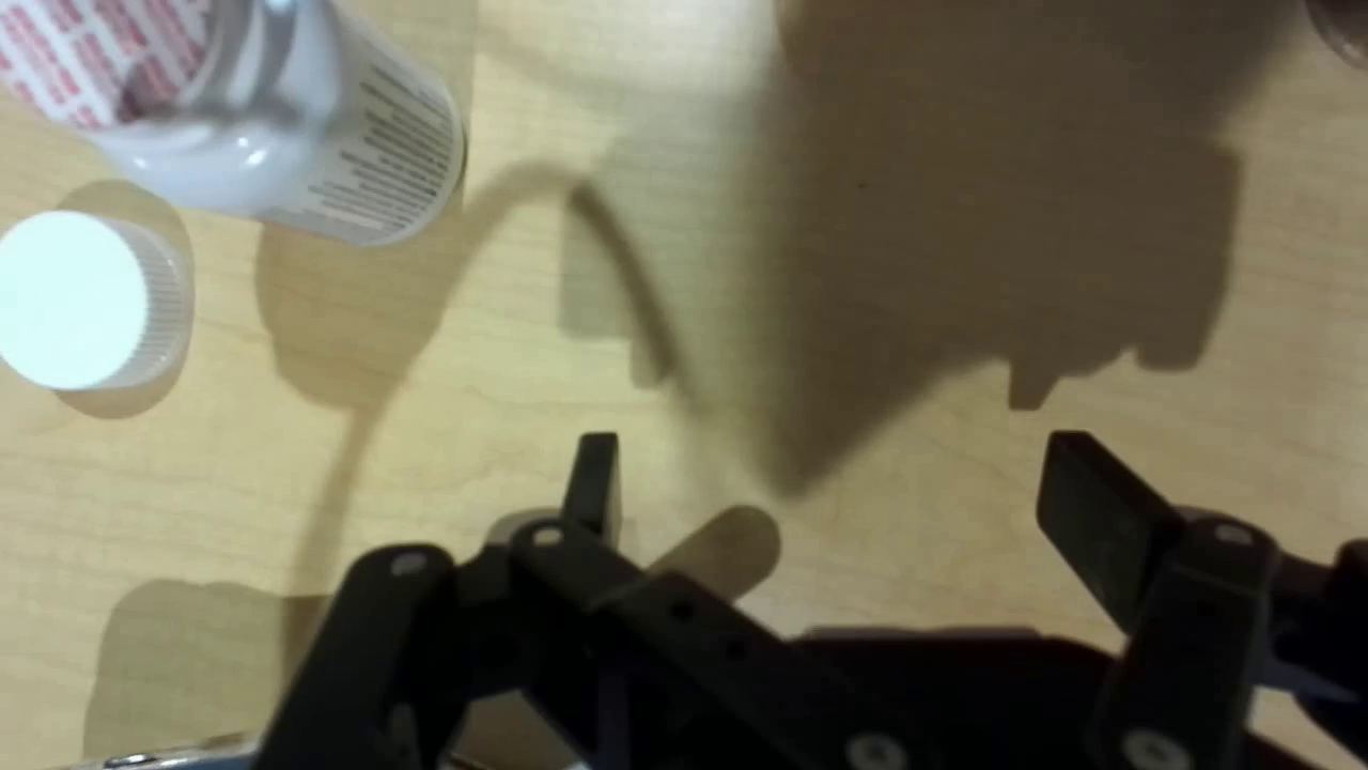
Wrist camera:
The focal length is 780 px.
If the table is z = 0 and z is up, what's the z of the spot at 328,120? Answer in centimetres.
5.9 cm
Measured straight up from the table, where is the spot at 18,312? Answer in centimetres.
1.8 cm
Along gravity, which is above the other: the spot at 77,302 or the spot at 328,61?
the spot at 328,61
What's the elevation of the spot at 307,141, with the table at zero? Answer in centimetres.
6.2 cm
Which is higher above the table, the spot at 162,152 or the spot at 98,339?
the spot at 162,152
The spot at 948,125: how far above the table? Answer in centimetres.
0.0 cm
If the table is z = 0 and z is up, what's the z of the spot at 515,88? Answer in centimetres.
0.0 cm
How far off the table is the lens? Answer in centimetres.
19.8 cm
